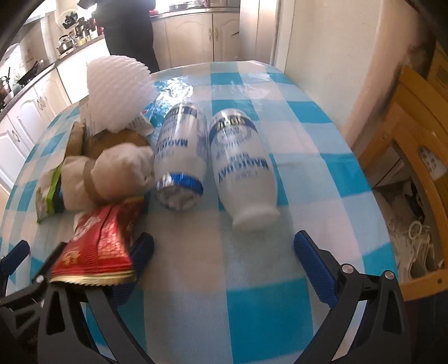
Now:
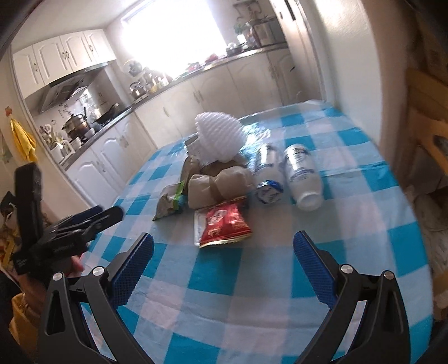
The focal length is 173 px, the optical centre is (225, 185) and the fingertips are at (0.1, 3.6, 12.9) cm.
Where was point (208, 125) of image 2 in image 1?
[97, 72]
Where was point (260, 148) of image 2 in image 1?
[172, 110]
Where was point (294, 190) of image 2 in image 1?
[227, 195]
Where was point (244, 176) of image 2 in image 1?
[136, 165]
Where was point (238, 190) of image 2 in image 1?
[126, 190]
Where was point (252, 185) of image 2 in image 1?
[152, 178]
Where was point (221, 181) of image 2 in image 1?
[100, 174]
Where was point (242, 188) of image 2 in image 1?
[131, 186]
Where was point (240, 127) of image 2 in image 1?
[147, 78]
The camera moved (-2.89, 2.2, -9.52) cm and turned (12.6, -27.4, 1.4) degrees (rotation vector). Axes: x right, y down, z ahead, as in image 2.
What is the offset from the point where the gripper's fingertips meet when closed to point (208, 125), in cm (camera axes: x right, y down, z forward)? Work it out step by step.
In image 1: (97, 72)
Lens distortion: too large to triangulate
Depth by eye ≈ 26.9 cm
Right of the camera ≈ -2.8 cm
Down from the camera ≈ -9.8 cm
Offset = (right, down, depth) - fingertips = (-2.8, -9.8, 26.9) - (0.1, 3.6, 12.9) = (-2.9, -13.4, 14.0) cm
If I closed now, would that point be between the fingertips? no
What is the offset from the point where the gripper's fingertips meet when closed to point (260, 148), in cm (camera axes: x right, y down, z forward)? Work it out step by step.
In image 1: (172, 110)
Lens distortion: too large to triangulate
Depth by eye ≈ 26.0 cm
Right of the camera ≈ 5.4 cm
Down from the camera ≈ -5.7 cm
Offset = (right, down, depth) - fingertips = (5.4, -5.7, 26.0) - (0.1, 3.6, 12.9) = (5.3, -9.3, 13.1) cm
If I closed now, would that point be between the fingertips? no
